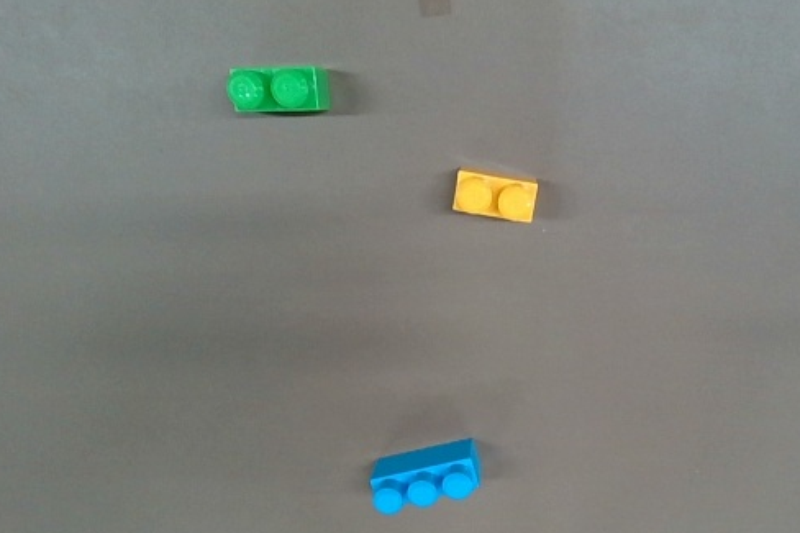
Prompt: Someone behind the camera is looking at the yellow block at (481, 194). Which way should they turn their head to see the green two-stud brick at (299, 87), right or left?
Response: left

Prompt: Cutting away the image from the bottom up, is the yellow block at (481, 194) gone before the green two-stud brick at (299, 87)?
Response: yes

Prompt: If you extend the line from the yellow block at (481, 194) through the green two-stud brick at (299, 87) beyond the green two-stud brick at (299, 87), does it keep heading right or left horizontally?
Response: left

